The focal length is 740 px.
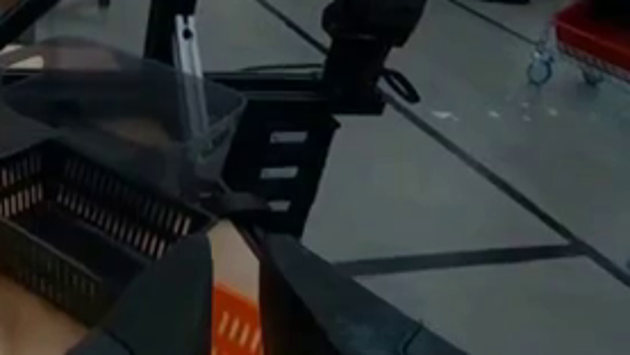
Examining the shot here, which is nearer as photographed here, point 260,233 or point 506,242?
point 260,233

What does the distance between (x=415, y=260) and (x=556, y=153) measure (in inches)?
54.35

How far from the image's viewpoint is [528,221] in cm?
282.6

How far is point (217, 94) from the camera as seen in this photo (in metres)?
0.686

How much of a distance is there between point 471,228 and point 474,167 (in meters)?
0.503

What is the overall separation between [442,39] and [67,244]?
14.490 ft

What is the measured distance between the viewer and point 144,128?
0.707 m

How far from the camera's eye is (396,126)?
3.354m

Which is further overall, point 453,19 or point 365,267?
point 453,19

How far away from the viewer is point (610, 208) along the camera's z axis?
3092 millimetres

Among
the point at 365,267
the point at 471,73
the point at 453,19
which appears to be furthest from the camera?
the point at 453,19

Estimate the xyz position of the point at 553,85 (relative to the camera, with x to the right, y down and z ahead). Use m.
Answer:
(1.305, -0.522, 4.398)

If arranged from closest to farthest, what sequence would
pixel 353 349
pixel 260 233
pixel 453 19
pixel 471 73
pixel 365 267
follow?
pixel 353 349
pixel 260 233
pixel 365 267
pixel 471 73
pixel 453 19

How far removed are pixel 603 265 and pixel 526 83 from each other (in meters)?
1.877

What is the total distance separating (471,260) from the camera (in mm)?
2465

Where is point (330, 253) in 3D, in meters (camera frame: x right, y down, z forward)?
(0.039, 0.230, 2.299)

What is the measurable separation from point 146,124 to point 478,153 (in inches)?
106.09

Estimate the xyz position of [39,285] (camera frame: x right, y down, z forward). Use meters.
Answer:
(-0.179, 0.071, 0.461)

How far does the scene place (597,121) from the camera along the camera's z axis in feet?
13.140

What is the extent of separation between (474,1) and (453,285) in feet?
12.381

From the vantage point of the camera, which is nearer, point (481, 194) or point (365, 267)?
point (365, 267)

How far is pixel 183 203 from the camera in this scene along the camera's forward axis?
522mm

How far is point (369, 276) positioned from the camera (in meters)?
2.234
